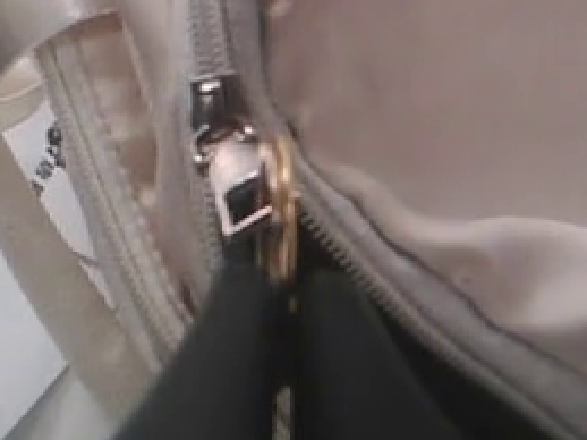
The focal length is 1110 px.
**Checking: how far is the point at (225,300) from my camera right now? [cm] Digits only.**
10.8

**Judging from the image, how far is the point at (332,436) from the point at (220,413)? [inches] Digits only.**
0.3

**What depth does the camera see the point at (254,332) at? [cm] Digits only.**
10.2

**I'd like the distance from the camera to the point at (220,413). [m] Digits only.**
0.090

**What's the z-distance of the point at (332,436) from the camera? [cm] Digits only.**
8.8

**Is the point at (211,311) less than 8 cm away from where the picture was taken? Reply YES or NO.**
NO

